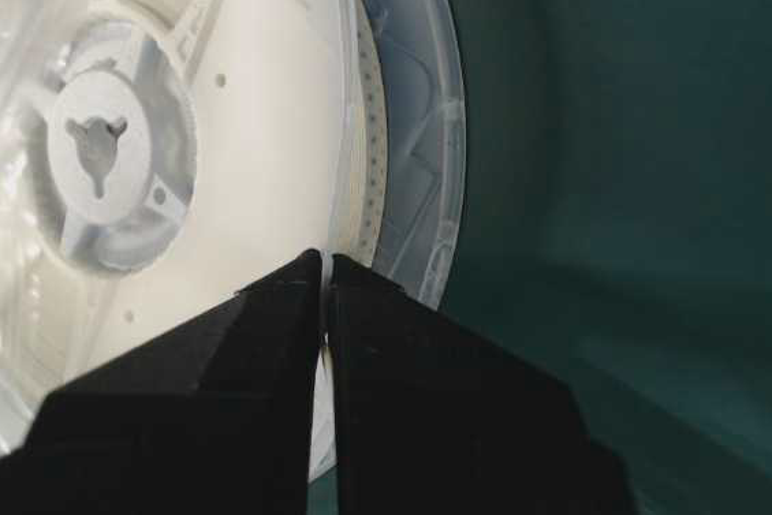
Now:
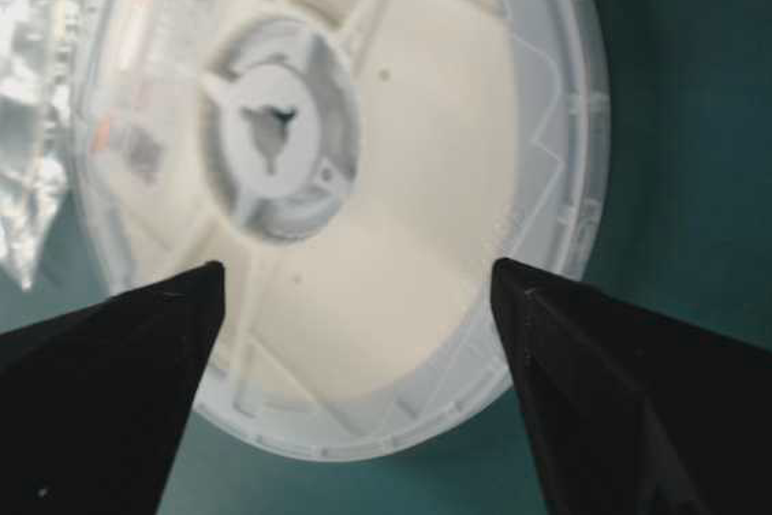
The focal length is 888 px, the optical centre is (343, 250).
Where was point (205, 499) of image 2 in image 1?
out of view
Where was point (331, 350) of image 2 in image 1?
out of view
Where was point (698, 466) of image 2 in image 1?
on the gripper
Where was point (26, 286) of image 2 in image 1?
hidden
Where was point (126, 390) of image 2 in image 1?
on the gripper
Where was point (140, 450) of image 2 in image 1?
on the gripper
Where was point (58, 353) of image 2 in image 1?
on the gripper
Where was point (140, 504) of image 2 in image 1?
on the gripper
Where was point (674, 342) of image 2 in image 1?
on the gripper
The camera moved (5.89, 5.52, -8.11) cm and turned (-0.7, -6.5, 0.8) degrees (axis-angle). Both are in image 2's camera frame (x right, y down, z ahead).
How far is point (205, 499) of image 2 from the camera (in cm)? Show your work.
Match in image 1: out of view, so can't triangulate
Depth by eye ≈ 29.8 cm
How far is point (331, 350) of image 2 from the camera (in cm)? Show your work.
Match in image 1: out of view, so can't triangulate
Depth by eye ≈ 23.8 cm
